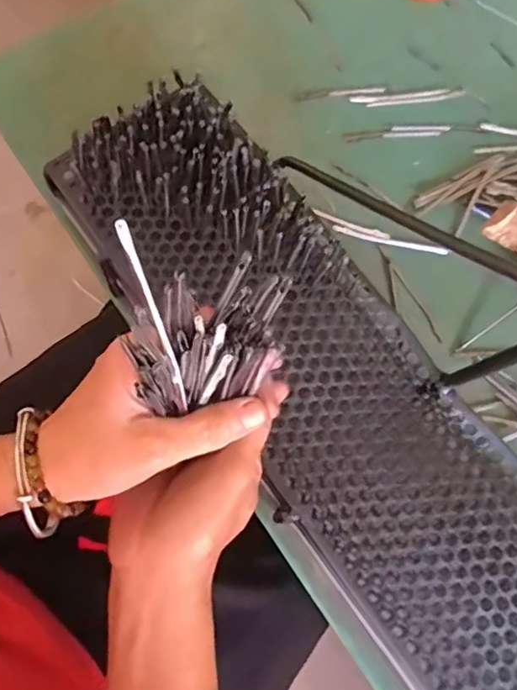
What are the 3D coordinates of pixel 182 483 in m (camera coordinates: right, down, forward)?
(-0.040, 0.071, 0.309)

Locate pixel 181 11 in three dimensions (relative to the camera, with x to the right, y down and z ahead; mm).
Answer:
(-77, -333, 561)

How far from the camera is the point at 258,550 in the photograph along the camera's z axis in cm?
51.1

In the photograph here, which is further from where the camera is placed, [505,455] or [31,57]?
[31,57]

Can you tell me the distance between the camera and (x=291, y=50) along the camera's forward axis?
564mm

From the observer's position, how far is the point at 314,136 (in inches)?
21.31

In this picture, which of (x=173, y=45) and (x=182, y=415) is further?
(x=173, y=45)

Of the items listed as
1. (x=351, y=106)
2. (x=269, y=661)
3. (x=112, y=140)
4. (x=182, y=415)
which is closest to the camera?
(x=182, y=415)

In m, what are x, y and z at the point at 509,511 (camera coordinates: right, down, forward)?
(0.165, 0.108, 0.397)

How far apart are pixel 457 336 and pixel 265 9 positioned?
375 millimetres

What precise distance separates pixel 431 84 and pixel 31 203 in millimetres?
833

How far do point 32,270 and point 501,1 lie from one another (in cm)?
85.5

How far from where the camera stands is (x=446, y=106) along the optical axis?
57.1 centimetres

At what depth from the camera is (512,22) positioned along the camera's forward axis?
60.6cm

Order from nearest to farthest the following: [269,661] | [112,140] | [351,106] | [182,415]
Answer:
[182,415], [112,140], [269,661], [351,106]

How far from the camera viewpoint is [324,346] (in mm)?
410

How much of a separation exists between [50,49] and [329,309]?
14.31 inches

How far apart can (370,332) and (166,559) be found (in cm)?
21.2

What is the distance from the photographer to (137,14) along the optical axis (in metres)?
0.546

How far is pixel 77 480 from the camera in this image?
0.910ft

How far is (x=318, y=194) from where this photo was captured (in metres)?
0.526

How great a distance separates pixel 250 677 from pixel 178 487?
0.265 metres

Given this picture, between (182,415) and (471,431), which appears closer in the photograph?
(182,415)
